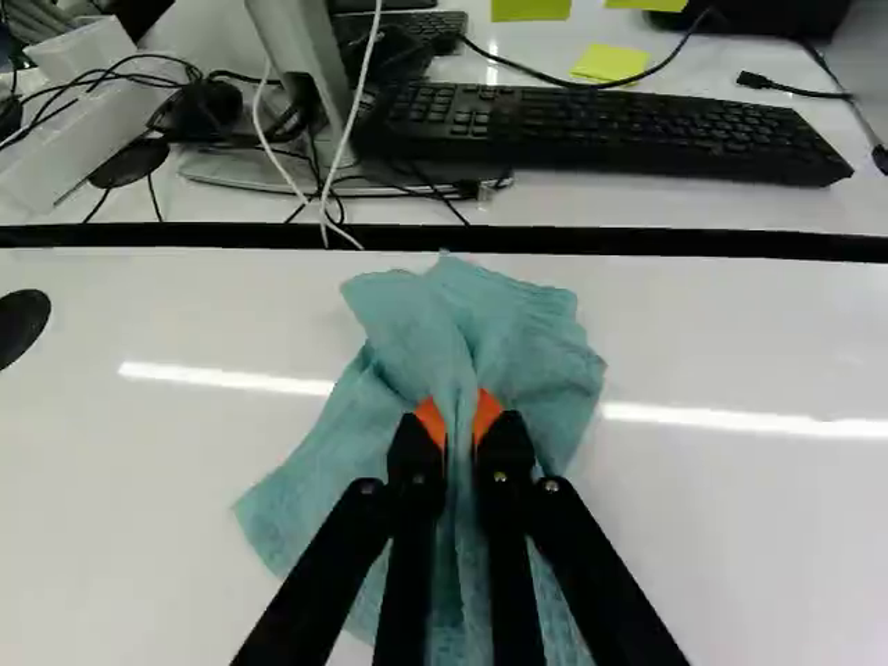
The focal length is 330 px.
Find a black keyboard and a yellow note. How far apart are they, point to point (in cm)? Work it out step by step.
Black keyboard: at (640, 132), depth ≈ 29.4 cm
Yellow note: at (605, 63), depth ≈ 41.0 cm
Difference across the image ≈ 16.7 cm
Depth difference = 41.0 − 29.4 = 11.6 cm
Total distance = √(difference across the image² + depth difference²) = √(16.7² + 11.6²) = 20.3 cm
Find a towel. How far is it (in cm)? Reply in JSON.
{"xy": [454, 329], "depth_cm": 17.1}
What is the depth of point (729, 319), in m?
0.236
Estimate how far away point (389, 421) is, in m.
0.174
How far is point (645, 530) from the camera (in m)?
0.177
